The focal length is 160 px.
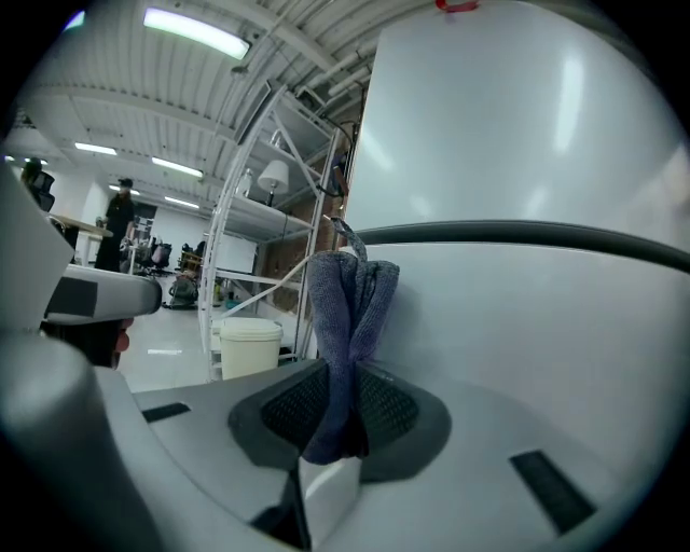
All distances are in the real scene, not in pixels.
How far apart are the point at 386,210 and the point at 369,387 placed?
0.425 ft

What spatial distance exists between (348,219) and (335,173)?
14.82 inches

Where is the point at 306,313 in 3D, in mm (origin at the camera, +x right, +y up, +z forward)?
(-260, -228, 1099)

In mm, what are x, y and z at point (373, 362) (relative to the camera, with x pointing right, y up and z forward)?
(19, -53, 98)

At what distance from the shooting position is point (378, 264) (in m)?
0.106

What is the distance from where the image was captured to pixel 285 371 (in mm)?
81

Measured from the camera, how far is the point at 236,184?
0.691 m

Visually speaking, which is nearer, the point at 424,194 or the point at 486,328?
the point at 486,328

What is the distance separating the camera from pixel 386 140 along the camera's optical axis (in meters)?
0.138

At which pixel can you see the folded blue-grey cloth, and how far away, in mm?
(348, 314), 104 mm

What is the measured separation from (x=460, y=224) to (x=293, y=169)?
1.296m

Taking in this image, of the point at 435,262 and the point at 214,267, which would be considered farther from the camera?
the point at 214,267

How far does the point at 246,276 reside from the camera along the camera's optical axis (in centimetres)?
83.6

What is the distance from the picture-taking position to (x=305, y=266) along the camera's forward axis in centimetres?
110.1

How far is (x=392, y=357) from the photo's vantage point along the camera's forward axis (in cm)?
10.9

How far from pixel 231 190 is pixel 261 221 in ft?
1.329

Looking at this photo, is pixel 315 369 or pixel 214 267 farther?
pixel 214 267

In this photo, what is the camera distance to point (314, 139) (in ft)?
3.828
